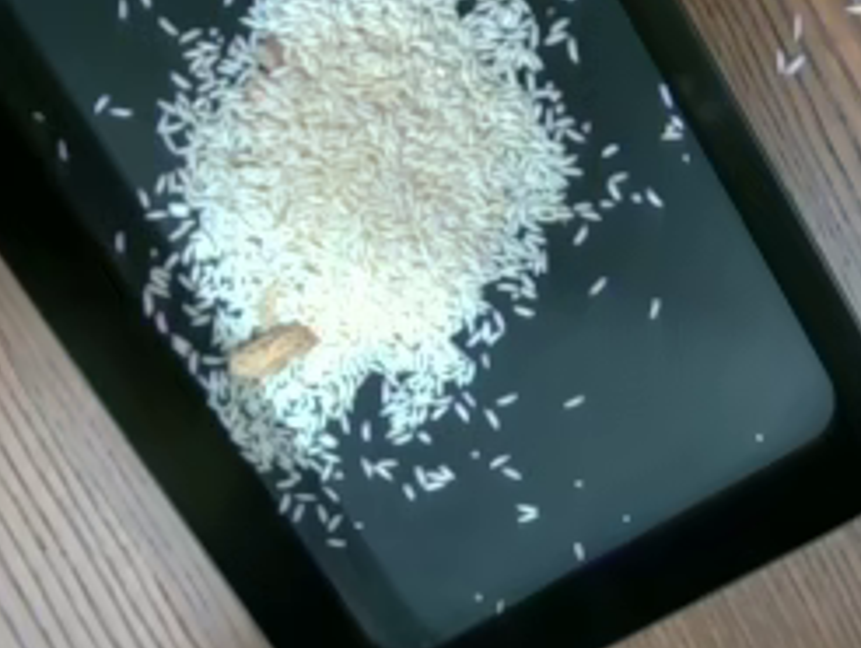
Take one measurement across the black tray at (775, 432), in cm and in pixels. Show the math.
Physical size ≈ 20.8 cm
Opposite edges: (70, 353), (683, 14)
Apparent size = √((683 − 70)² + (353 − 14)²) = 700 px
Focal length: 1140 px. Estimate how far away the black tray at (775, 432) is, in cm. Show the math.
Distance from the camera = focal length × physical size / apparent size = 1140 × 20.8 / 700 = 33.9 cm
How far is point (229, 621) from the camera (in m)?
0.372
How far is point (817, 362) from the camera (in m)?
0.339
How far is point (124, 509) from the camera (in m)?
0.364
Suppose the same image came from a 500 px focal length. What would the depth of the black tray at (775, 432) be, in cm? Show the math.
Distance from the camera = focal length × physical size / apparent size = 500 × 20.8 / 700 = 14.9 cm
